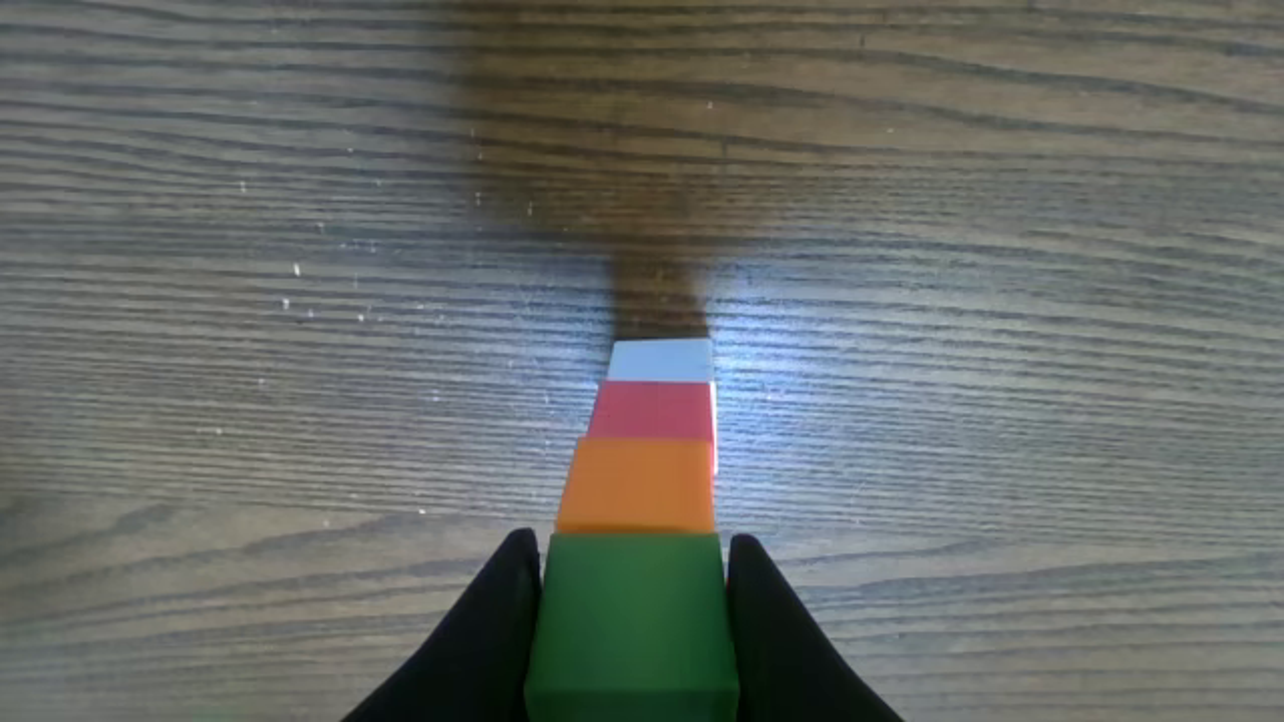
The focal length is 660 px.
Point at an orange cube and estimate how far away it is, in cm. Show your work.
Position in the image: (638, 484)
Edge pixels: (566, 485), (711, 485)
Span in the image = 711 - 566 = 145 px
Physical span ≈ 2.2 cm
Distance = focal length × physical span / span in the image = 660 × 2.2 / 145 = 10.0 cm
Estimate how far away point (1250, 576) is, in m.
0.196
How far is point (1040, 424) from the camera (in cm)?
17.9
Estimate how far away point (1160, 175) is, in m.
0.151
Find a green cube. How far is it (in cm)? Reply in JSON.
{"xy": [630, 650], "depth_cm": 7.3}
